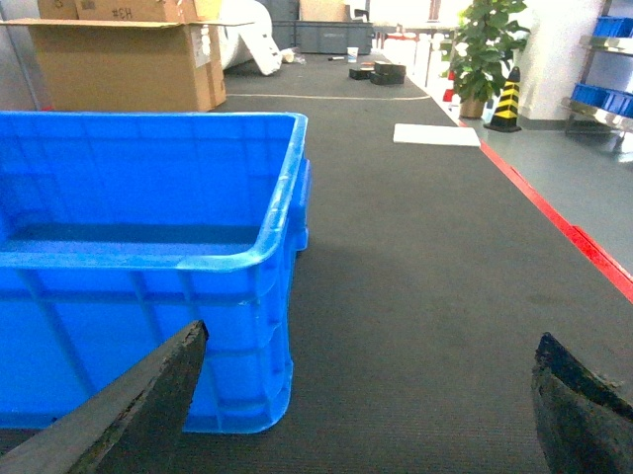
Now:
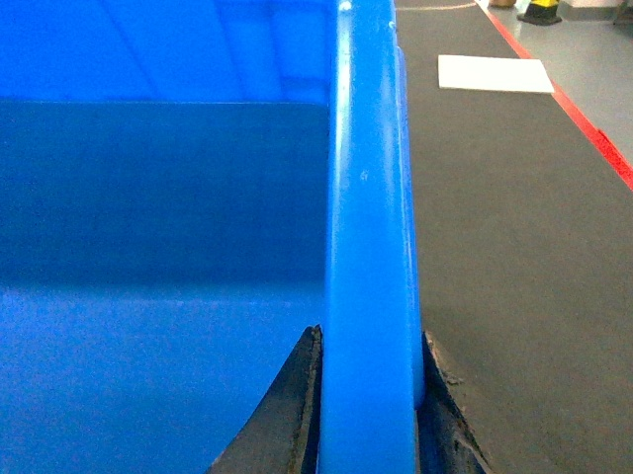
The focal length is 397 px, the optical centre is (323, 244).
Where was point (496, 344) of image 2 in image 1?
[408, 270]
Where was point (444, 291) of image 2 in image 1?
[375, 244]
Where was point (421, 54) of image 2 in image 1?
[383, 124]
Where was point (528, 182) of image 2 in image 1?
[452, 192]
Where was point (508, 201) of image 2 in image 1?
[434, 201]
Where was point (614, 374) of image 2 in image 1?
[492, 285]
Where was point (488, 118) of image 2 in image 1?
[427, 158]
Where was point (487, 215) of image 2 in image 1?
[416, 208]
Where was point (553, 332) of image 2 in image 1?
[453, 265]
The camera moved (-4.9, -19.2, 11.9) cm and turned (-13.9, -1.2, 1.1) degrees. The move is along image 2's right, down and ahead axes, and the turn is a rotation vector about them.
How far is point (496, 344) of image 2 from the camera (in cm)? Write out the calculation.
Match in image 1: (408, 270)
Lens distortion: small
Corrected for the turn = (408, 270) rotated by (13.9, 1.2, -1.1) degrees = (418, 171)
Disparity in y = 171 - 344 = -173 px
Pixels from centre = 171 - 244 = -73 px
Depth = (focal length * move down - pixels from centre * move ahead) / disparity = (397 * (-19.2) - (-73) * 11.9) / (-173) = (-7622.4 - (-868.7)) / (-173) = -6753.7 / (-173) = 39.0 cm
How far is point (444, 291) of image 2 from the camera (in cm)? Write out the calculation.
Match in image 1: (375, 244)
Lens distortion: small
Corrected for the turn = (375, 244) rotated by (13.9, 1.2, -1.1) degrees = (384, 144)
Disparity in y = 144 - 291 = -147 px
Pixels from centre = 144 - 244 = -100 px
Depth = (focal length * move down - pixels from centre * move ahead) / disparity = (397 * (-19.2) - (-100) * 11.9) / (-147) = (-7622.4 - (-1190)) / (-147) = -6432.4 / (-147) = 43.8 cm
